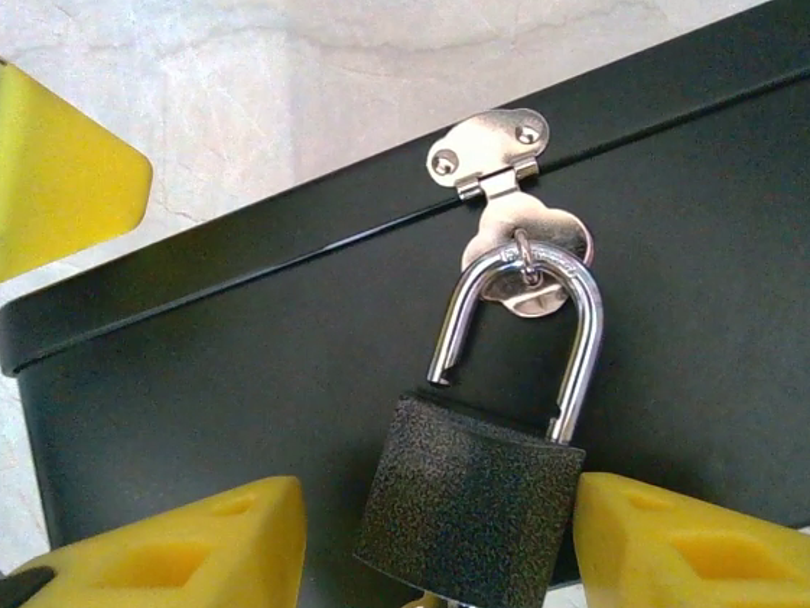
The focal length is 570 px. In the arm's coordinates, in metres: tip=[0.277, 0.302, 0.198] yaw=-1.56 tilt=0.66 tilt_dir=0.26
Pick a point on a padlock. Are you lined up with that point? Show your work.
Padlock: at (468, 511)
Where the gripper would land if lowered straight down: (437, 504)
Offset right in the image ≈ 0.006 m
Offset up in the image ≈ -0.001 m
Image right, in the arm's axes = (cos(yaw), sin(yaw)) = (cos(-1.56), sin(-1.56)) = (0.011, -1.000)
Image up, in the arm's axes = (-sin(yaw), cos(yaw)) = (1.000, 0.011)
Move = offset right × image right + offset up × image up = 0.006 × (0.011, -1.000) + (-0.001) × (1.000, 0.011) = (-0.001, -0.006) m
Target = tip + move = (0.277, 0.302) + (-0.001, -0.006) = (0.276, 0.296) m
Distance to move = √((-0.001)² + (-0.006)²) = 0.006 m
Lined up (within 0.02 m)? 0.006 < 0.02, so yes
